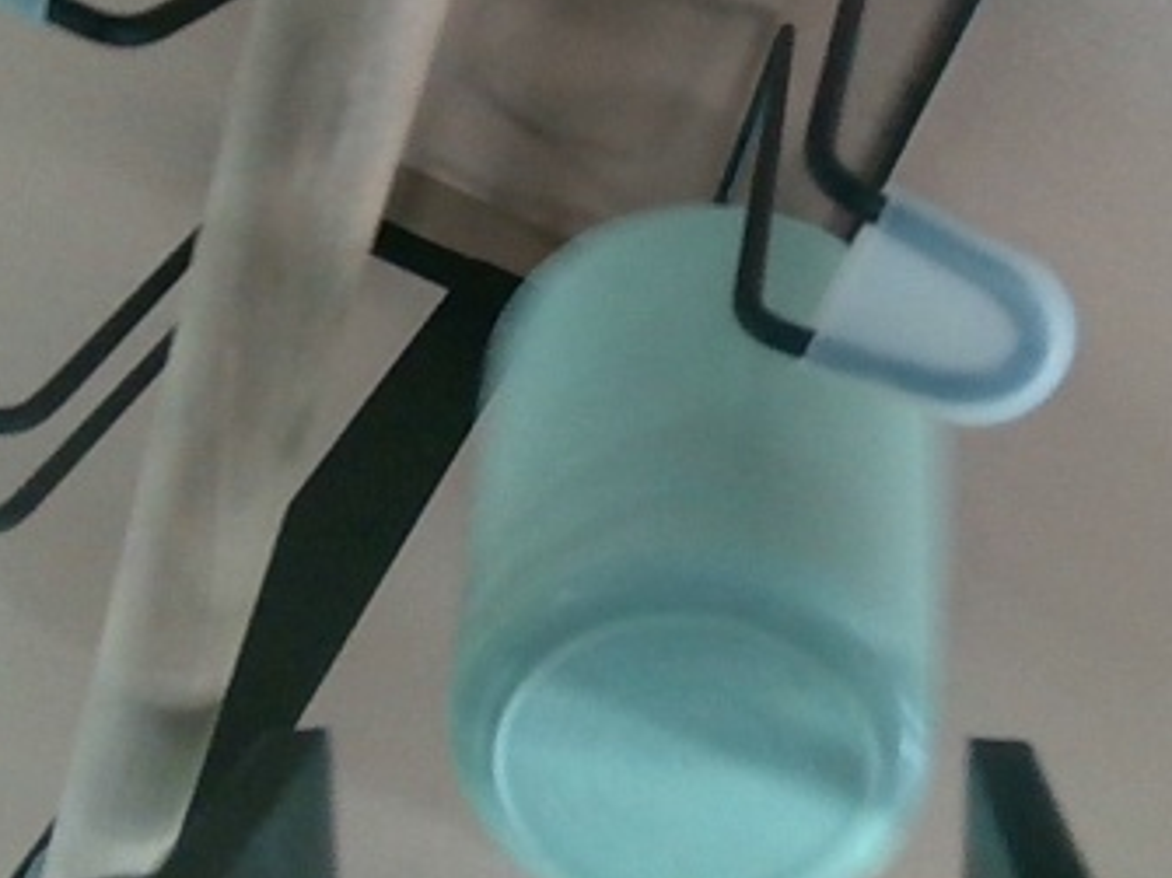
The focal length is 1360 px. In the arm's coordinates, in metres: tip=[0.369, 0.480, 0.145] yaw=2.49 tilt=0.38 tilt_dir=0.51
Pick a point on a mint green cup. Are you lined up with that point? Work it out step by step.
Mint green cup: at (694, 687)
Where the gripper would land: (661, 778)
Gap right in the image ≈ 0.004 m
Gap up in the image ≈ 0.014 m
Image right, in the arm's axes = (cos(yaw), sin(yaw)) = (cos(2.49), sin(2.49)) = (-0.795, 0.606)
Image up, in the arm's axes = (-sin(yaw), cos(yaw)) = (-0.606, -0.795)
Move = gap right × image right + gap up × image up = 0.004 × (-0.795, 0.606) + 0.014 × (-0.606, -0.795) = (-0.012, -0.009) m
New position = tip + move = (0.369, 0.480) + (-0.012, -0.009) = (0.357, 0.471) m
Distance to move = √((-0.012)² + (-0.009)²) = 0.015 m
Lined up (within 0.02 m)? 0.015 < 0.02, so yes
